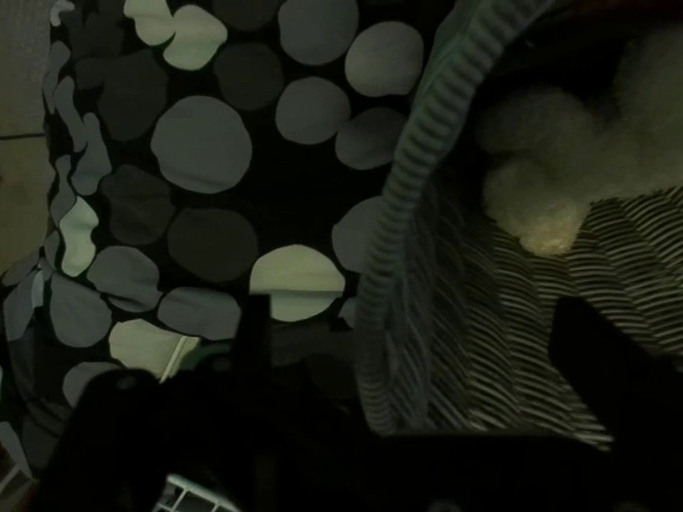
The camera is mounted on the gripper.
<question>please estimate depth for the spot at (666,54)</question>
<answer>approx. 9.6in</answer>
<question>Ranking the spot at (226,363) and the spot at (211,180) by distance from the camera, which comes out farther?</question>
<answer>the spot at (211,180)</answer>
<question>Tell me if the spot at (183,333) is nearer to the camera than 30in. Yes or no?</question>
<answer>yes</answer>
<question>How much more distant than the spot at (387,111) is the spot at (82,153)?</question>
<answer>approx. 3.6in</answer>
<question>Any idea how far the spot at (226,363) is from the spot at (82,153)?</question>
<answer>approx. 17.4in</answer>
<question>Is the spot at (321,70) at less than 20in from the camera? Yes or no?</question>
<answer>yes</answer>
